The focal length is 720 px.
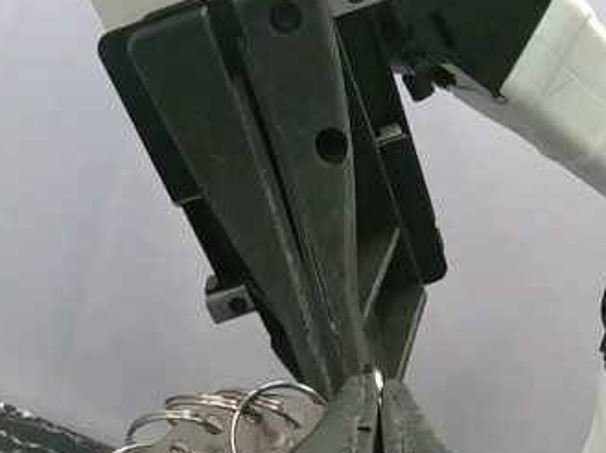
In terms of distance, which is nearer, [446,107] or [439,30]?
[439,30]

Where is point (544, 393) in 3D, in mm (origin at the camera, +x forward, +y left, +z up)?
(720, -252, -173)

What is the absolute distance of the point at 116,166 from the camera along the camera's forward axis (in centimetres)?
82.0

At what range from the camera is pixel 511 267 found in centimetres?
71.9

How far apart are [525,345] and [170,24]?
62.3 centimetres

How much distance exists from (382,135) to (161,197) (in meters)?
0.615

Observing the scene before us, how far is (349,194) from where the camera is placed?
7.08 inches

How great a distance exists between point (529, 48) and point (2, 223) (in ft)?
2.371

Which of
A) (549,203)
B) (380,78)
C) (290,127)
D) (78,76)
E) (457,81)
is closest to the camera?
(290,127)

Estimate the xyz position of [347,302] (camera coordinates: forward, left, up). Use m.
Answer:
(0.172, -0.011, -0.018)

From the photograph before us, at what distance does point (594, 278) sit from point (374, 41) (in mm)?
557

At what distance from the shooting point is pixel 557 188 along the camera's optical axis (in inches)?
27.66

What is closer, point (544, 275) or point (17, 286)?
point (544, 275)

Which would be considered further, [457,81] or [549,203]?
[549,203]

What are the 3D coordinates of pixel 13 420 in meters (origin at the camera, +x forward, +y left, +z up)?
(0.800, 0.311, -0.212)

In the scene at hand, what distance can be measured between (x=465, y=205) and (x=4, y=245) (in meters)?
0.527

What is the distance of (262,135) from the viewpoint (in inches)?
7.34

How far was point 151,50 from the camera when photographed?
183mm

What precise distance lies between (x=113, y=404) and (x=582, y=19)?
0.702 metres

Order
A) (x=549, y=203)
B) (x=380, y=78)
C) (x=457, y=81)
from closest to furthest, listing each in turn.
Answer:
(x=380, y=78)
(x=457, y=81)
(x=549, y=203)

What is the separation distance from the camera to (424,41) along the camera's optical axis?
27.4 centimetres

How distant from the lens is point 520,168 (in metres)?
0.711

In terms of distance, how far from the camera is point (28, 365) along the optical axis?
0.874 metres
